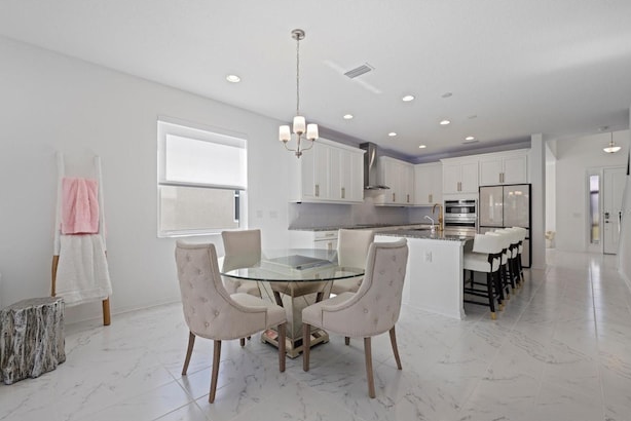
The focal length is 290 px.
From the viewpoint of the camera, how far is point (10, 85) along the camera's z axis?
8.35 feet

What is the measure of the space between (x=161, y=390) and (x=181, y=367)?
11.1 inches

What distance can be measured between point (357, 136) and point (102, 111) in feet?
13.5

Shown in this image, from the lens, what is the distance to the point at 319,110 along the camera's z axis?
429 cm

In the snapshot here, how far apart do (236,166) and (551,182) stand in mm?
9483

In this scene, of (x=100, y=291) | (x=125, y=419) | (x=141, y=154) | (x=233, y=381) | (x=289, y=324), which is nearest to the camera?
(x=125, y=419)

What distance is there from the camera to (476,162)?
6293mm

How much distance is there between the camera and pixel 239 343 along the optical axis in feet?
7.95

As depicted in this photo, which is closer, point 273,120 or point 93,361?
point 93,361

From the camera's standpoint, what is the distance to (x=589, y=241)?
773cm

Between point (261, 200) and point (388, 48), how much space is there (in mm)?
2672

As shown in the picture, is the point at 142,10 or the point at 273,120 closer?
the point at 142,10

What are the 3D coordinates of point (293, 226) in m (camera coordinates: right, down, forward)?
(-0.37, 0.27, 4.89)

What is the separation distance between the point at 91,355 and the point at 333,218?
417cm

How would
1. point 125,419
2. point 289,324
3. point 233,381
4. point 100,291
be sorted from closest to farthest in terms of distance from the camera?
1. point 125,419
2. point 233,381
3. point 289,324
4. point 100,291

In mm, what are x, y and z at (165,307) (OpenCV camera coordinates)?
(-1758, 1142, 3362)

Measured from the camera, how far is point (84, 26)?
2.35m

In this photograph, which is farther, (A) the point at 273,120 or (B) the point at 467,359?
(A) the point at 273,120

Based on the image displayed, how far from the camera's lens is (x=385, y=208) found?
7077 millimetres

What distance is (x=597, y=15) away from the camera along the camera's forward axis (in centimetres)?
225

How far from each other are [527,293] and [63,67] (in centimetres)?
607

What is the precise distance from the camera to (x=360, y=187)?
5.72 m

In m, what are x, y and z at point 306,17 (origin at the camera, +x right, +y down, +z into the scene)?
(-0.07, -1.50, 2.25)
